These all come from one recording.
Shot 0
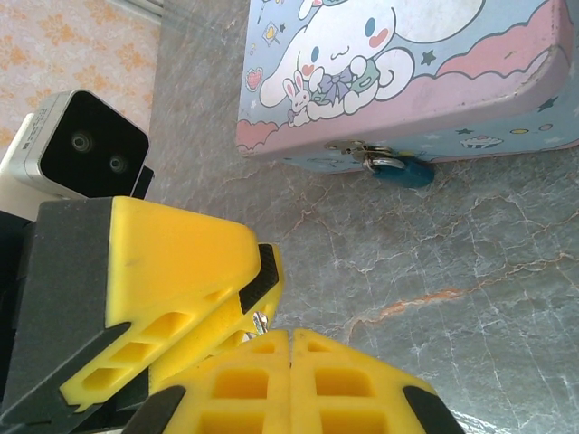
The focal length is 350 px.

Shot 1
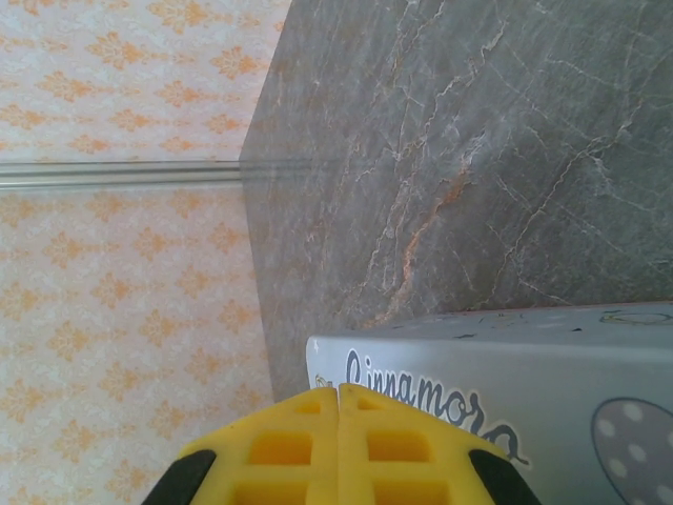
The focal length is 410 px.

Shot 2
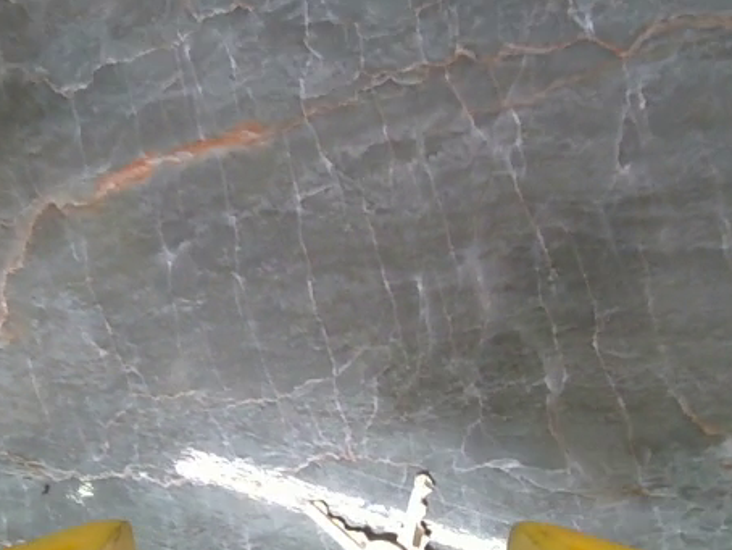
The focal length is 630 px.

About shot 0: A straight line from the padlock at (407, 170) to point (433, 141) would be 2.9 centimeters long.
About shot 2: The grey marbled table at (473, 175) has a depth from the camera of 14.3 centimeters.
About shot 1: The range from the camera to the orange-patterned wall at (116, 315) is 64.3 centimeters.
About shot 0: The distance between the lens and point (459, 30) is 11.9 centimeters.
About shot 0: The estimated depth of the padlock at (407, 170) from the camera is 18.6 centimeters.
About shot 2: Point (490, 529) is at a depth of 14.3 centimeters.
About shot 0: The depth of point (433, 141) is 15.9 centimeters.
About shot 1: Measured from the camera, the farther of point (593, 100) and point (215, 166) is point (215, 166).
